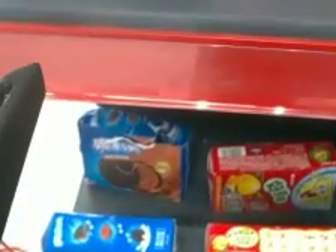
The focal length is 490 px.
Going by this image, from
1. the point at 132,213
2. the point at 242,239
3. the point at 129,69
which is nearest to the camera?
the point at 129,69

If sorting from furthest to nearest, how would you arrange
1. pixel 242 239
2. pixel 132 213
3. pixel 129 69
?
pixel 132 213, pixel 242 239, pixel 129 69

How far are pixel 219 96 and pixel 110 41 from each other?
0.205ft

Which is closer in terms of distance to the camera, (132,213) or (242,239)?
(242,239)

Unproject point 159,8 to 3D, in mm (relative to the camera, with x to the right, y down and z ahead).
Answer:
(-4, -59, 242)

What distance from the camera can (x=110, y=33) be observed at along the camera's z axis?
24.3 centimetres

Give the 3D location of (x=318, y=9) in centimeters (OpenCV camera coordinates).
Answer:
(7.5, -5.8, 23.8)

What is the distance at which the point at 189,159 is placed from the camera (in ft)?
2.039

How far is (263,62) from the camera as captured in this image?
240mm

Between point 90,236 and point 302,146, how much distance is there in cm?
25.9

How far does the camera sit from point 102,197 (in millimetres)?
638

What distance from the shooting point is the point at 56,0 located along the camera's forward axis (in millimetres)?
249

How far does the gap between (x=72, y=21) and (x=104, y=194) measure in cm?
42.0

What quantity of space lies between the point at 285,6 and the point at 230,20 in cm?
3.0

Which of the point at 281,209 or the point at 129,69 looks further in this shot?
the point at 281,209

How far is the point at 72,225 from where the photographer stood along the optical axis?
524 millimetres

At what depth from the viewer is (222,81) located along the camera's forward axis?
0.249 m

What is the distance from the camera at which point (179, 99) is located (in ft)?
0.837

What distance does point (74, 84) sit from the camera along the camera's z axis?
26.1 cm

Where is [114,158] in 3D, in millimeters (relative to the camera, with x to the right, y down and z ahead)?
(-64, 39, 607)

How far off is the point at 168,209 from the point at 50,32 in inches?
16.07

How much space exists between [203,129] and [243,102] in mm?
349
